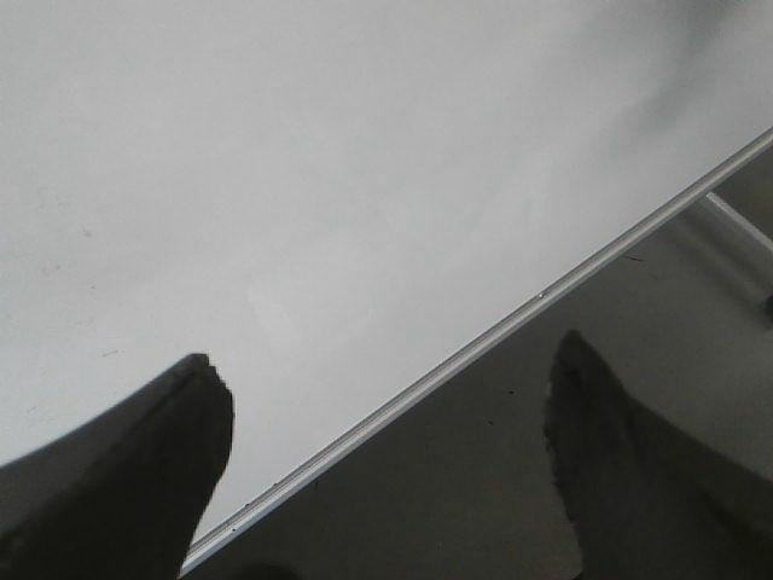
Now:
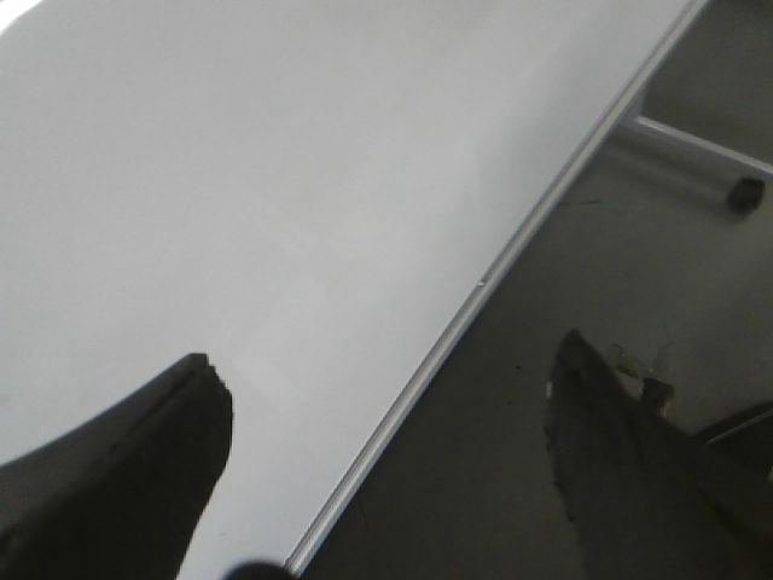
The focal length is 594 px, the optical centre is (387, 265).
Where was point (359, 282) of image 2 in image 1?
[435, 250]
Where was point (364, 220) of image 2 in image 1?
[461, 193]
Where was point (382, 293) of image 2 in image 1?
[451, 268]
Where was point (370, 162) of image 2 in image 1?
[488, 140]
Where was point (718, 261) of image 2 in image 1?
[737, 357]
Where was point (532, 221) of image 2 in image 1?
[609, 252]
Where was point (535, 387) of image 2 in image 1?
[523, 414]
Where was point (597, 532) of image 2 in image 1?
on the gripper
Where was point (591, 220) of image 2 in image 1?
[629, 276]
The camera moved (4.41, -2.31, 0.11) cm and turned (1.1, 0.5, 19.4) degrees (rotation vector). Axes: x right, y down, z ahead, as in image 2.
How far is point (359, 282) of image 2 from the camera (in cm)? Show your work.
In image 1: (435, 250)
Lens distortion: small
With the camera's turn undone = (435, 250) rotated by (-1.1, -0.5, -19.4) degrees = (424, 247)
Parallax in x = 424 - 359 = 65 px
Pixels from centre = 424 - 387 = 37 px
Depth = (focal length × move right - pixels from centre × move ahead) / parallax = (594 × 4.41 - 37 × 0.11) / 65 = (2619.54 - 4.07) / 65 = 2615.47 / 65 = 40.2 cm
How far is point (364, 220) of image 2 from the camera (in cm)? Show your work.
In image 1: (461, 193)
Lens distortion: small
With the camera's turn undone = (461, 193) rotated by (-1.1, -0.5, -19.4) degrees = (430, 185)
Parallax in x = 430 - 364 = 66 px
Pixels from centre = 430 - 387 = 43 px
Depth = (focal length × move right - pixels from centre × move ahead) / parallax = (594 × 4.41 - 43 × 0.11) / 66 = (2619.54 - 4.73) / 66 = 2614.81 / 66 = 39.6 cm
